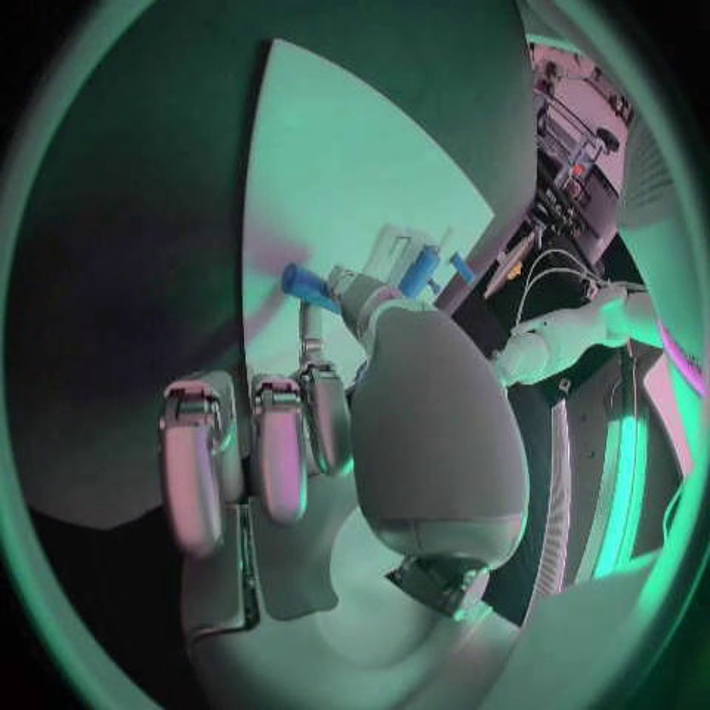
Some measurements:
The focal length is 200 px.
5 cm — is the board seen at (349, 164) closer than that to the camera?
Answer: no
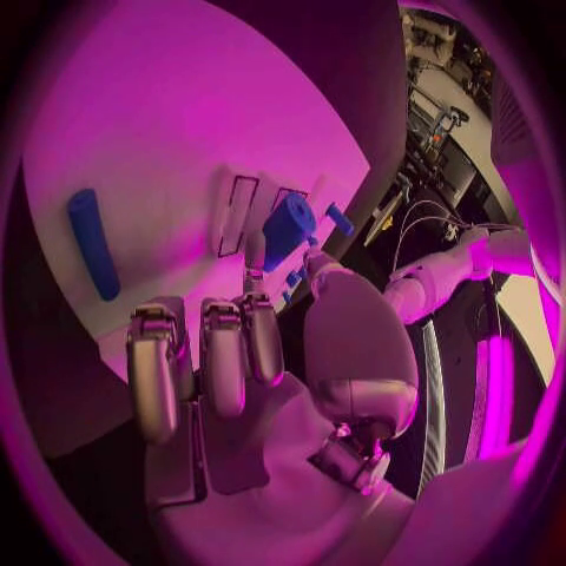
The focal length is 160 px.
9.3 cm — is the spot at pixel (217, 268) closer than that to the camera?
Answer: no
